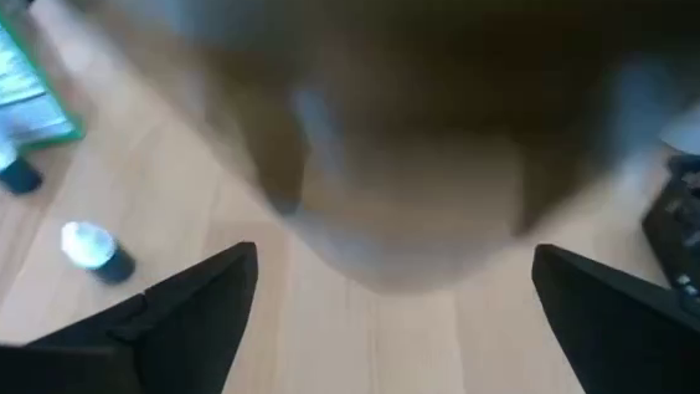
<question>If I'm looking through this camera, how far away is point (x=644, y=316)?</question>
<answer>That's 7.0 centimeters.</answer>
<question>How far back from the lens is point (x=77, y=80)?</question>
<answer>It's about 29.7 centimeters away.</answer>
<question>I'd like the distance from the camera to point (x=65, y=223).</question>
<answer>23.6 centimeters.</answer>
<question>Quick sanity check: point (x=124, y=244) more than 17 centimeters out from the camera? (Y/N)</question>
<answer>Y</answer>
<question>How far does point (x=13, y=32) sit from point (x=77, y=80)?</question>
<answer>Estimated: 9.5 centimeters.</answer>
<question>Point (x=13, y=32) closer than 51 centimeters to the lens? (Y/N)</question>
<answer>Y</answer>
